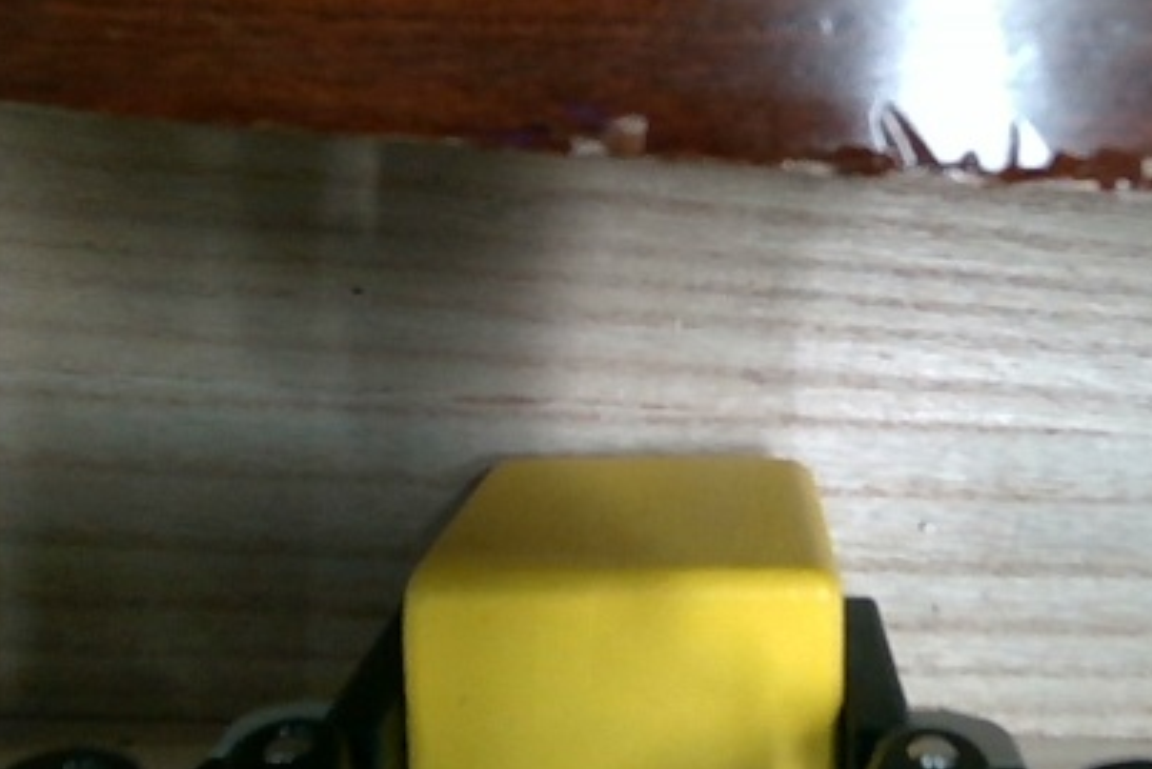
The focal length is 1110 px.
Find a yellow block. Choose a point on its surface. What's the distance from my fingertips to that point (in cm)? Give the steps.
Where the fingertips would meet: at (648, 655), depth ≈ 16.4 cm
Yellow block: at (621, 621), depth ≈ 12.9 cm
Forward = object depth − fingertip depth = 12.9 − 16.4 = -3.5 cm
Right of the fingertips ≈ -0.1 cm
Down from the fingertips ≈ -1.7 cm
Total distance = √(forward² + right² + down²) = √((-3.5)² + (-0.1)² + (-1.7)²) = 3.9 cm
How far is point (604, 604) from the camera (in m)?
0.128
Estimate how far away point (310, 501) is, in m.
0.171
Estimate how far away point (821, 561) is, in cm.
13.5
